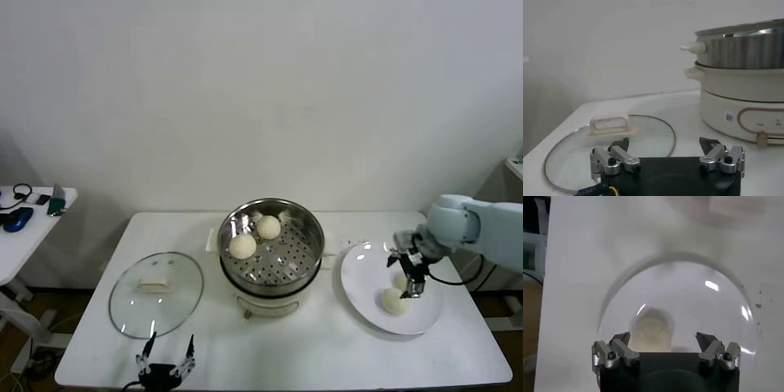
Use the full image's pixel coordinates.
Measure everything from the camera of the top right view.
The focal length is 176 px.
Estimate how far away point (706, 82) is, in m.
0.381
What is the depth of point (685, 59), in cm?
69.0
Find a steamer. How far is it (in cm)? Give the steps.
Location: (760, 106)
Edges: (751, 23), (767, 143)
Size in the image = sqrt((767 - 751)^2 + (143 - 23)^2) = 121 px
Actual size ≈ 20.4 cm
Depth = focal length * actual size / size in the image = 176 * 20.4 / 121 = 29.7 cm
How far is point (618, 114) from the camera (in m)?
0.396
